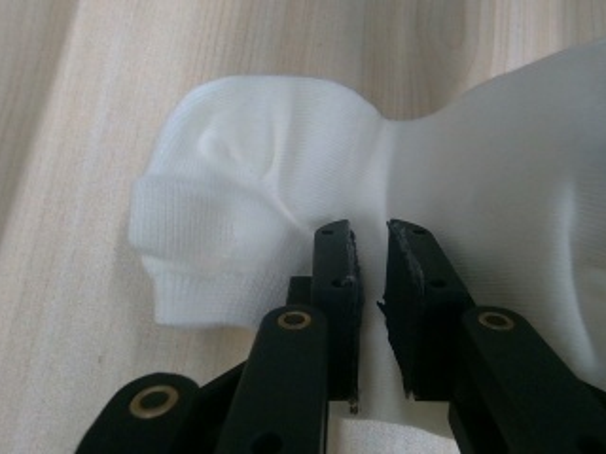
Tell me how far into the scene the sock at pixel [502, 190] sits, measured from the camera.
3.1 inches
Checking: how far is the spot at pixel [572, 31] from my camera right now?
6.2 inches
How far is the spot at pixel [438, 420] from me, looking through this camera?
3.8 inches
The spot at pixel [334, 21] is further than the spot at pixel [17, 265] by how much?
1.1 inches
How far does the camera sit from the spot at pixel [400, 99]?
5.6 inches
Determine whether the spot at pixel [188, 381] is located at a distance greater than 3 inches from the camera. True or false?
False
